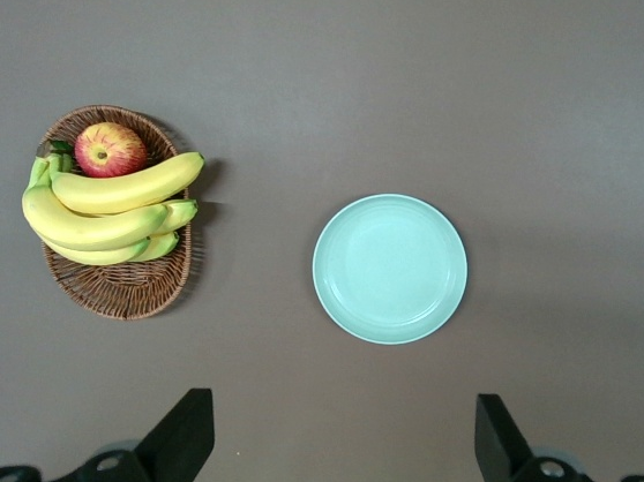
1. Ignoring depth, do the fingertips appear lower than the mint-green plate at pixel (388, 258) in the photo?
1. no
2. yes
2
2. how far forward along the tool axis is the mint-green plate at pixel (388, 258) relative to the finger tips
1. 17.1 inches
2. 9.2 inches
1
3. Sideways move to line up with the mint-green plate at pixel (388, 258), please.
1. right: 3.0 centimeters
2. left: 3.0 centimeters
1
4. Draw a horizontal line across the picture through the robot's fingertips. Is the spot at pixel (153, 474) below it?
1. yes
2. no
1
